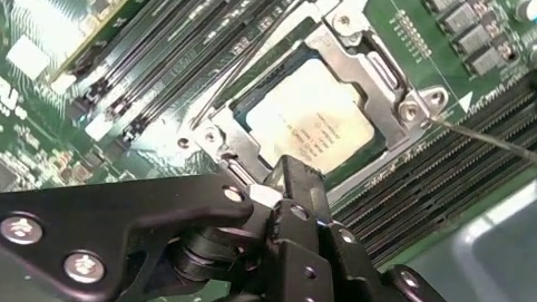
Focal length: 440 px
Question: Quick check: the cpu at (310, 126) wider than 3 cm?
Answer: yep

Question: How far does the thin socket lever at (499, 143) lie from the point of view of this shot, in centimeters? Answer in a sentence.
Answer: Along the camera's viewing axis, the thin socket lever at (499, 143) is 19.2 cm out.

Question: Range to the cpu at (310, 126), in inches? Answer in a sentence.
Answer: The cpu at (310, 126) is at a depth of 7.2 in.

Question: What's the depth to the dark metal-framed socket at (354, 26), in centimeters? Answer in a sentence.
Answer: Along the camera's viewing axis, the dark metal-framed socket at (354, 26) is 17.0 cm out.

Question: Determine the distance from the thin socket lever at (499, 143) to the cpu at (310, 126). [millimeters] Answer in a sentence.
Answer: The distance separating the thin socket lever at (499, 143) and the cpu at (310, 126) is roughly 85 mm.

